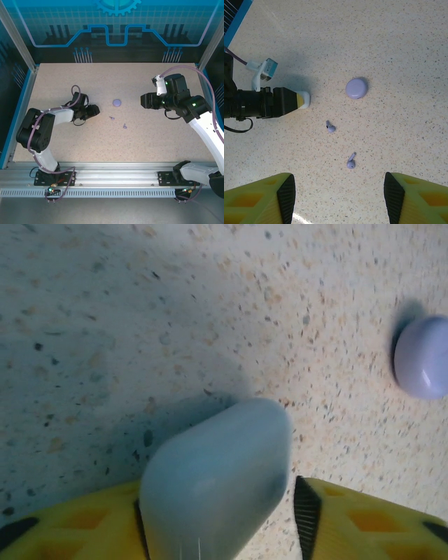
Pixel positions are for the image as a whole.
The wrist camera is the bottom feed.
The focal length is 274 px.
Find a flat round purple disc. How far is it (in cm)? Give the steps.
Location: (423, 356)
Edge pixels: (418, 316), (418, 398)
Span in the image = 398 - 316 = 82 px
Real span ≈ 4.7 cm
Distance = focal length × real span / span in the image = 274 × 4.7 / 82 = 15.7 cm
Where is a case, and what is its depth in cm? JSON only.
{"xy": [216, 476], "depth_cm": 6.4}
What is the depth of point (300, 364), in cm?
12.4
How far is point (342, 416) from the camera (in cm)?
14.1
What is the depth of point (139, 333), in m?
0.09
